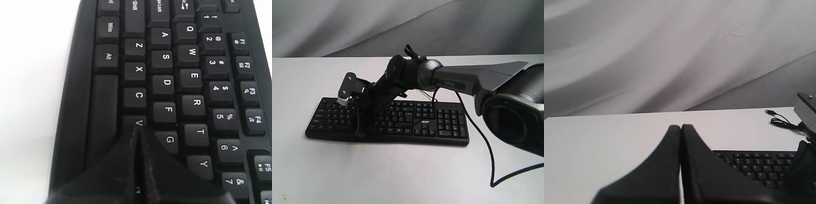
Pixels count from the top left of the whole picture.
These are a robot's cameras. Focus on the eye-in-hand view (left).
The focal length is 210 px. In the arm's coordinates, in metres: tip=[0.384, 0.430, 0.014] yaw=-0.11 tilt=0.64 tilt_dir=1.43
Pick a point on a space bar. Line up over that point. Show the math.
Space bar: at (101, 119)
Where the gripper would land: (137, 152)
Offset right in the image ≈ -0.022 m
Offset up in the image ≈ 0.020 m
Image right, in the arm's axes = (cos(yaw), sin(yaw)) = (cos(-0.11), sin(-0.11)) = (0.994, -0.110)
Image up, in the arm's axes = (-sin(yaw), cos(yaw)) = (0.110, 0.994)
Move = offset right × image right + offset up × image up = -0.022 × (0.994, -0.110) + 0.020 × (0.110, 0.994) = (-0.020, 0.022) m
Goal = tip + move = (0.384, 0.430) + (-0.020, 0.022) = (0.364, 0.452) m
Length of the move = √((-0.020)² + 0.022²) = 0.030 m
Lined up before moving (within 0.02 m)? 0.030 ≥ 0.02, so no
